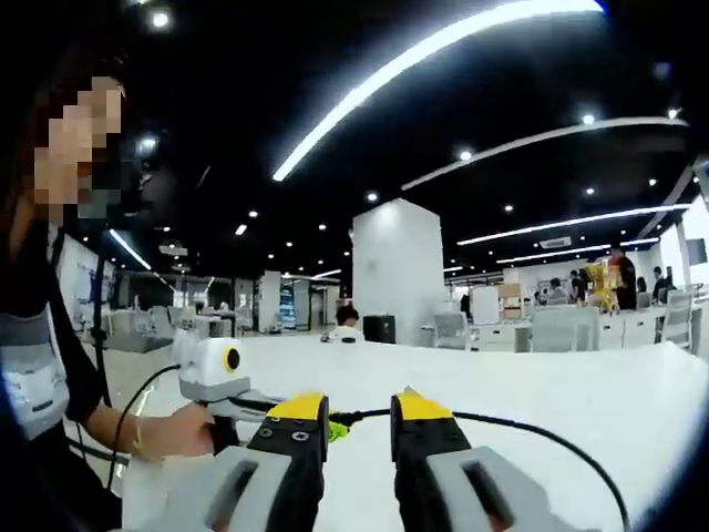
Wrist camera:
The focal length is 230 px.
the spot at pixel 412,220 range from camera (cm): 321
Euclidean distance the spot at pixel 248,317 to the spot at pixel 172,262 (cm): 298
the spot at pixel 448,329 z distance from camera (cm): 244
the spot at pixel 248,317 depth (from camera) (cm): 539
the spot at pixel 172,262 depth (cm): 515
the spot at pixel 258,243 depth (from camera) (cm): 524
